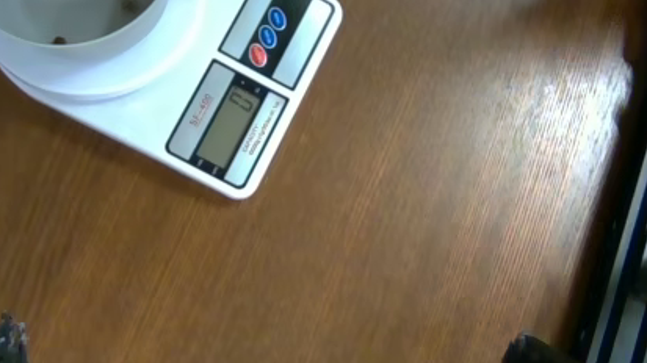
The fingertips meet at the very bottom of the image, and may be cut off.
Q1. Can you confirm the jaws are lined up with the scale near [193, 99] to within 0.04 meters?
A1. Nope

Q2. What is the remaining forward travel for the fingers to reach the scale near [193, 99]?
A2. 0.241 meters

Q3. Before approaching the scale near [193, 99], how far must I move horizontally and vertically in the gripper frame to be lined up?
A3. Left: 0.049 meters; down: 0.024 meters

